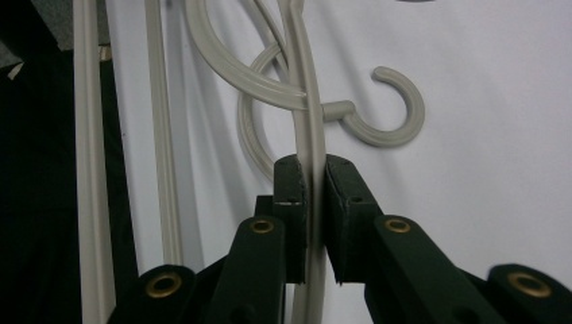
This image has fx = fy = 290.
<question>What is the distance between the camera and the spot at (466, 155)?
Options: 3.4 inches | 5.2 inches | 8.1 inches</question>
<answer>8.1 inches</answer>
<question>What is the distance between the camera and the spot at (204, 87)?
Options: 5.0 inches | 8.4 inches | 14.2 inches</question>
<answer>8.4 inches</answer>
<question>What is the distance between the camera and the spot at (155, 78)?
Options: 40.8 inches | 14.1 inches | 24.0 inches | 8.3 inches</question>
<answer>8.3 inches</answer>
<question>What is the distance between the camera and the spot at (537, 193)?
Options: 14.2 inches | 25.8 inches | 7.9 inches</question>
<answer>7.9 inches</answer>
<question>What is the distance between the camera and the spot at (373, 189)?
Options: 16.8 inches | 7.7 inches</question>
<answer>7.7 inches</answer>
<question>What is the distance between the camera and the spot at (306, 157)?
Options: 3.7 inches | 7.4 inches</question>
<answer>3.7 inches</answer>
